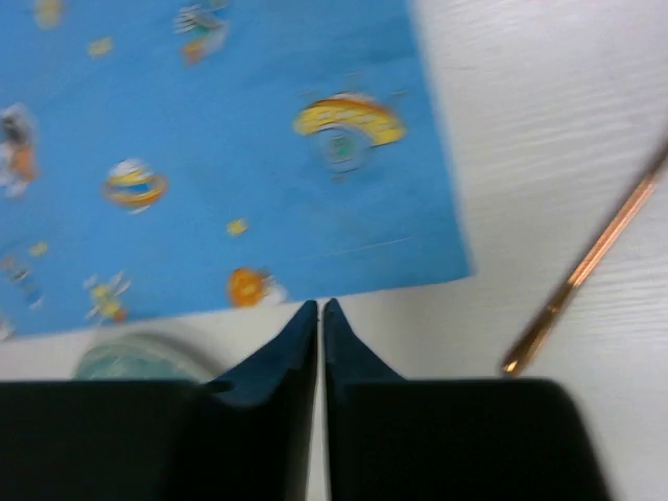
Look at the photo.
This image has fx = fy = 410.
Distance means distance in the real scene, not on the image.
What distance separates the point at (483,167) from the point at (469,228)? 3.1cm
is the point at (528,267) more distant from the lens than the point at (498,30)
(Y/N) Y
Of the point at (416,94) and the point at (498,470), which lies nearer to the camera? the point at (498,470)
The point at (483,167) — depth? 19.7cm
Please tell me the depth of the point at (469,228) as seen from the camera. 20.9cm
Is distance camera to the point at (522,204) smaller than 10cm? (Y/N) N
